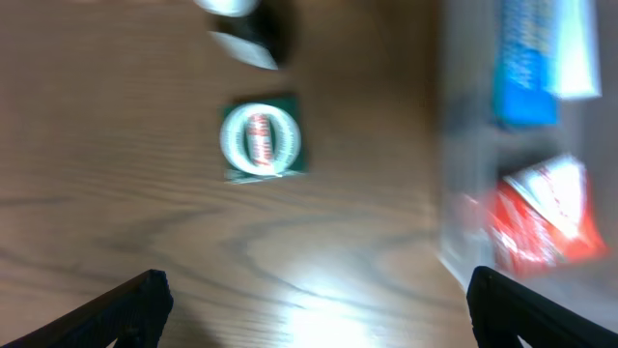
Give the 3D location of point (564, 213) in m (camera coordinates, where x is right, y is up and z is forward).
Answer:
(0.195, -0.030, 0.239)

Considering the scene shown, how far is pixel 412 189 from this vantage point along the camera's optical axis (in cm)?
26.5

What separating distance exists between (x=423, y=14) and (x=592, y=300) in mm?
275

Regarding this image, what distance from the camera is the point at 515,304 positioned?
7.3 centimetres

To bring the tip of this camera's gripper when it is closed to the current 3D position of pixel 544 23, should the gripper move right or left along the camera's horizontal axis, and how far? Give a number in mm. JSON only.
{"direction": "right", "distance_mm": 115}

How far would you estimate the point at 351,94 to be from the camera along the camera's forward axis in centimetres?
26.7

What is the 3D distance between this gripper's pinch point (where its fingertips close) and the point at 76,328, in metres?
0.057

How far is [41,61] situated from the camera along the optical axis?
287 millimetres

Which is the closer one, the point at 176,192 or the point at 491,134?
the point at 491,134

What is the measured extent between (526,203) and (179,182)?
0.293 m

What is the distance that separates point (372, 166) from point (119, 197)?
22.9 centimetres

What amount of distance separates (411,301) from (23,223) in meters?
0.361

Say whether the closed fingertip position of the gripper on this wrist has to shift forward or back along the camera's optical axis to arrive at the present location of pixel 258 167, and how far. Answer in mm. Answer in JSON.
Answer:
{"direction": "forward", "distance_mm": 151}

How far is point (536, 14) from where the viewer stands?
0.152 m

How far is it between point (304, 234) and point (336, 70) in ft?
0.471

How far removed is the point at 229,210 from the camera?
27.6 cm

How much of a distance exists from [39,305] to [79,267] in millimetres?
55

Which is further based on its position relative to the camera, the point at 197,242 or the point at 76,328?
the point at 197,242

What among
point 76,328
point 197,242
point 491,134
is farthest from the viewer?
point 197,242

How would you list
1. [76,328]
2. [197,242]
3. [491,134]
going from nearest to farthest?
1. [76,328]
2. [491,134]
3. [197,242]

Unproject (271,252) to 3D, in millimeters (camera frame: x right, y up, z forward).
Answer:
(-34, -68, 274)

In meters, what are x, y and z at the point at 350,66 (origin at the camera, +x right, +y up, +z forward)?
(0.034, 0.092, 0.267)

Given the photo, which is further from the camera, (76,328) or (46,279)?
(46,279)

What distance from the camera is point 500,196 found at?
0.258m

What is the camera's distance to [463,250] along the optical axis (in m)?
0.262

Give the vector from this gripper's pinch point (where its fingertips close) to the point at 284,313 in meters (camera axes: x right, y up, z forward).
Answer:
(-0.022, -0.088, 0.179)

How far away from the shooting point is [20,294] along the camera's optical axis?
11.50 inches
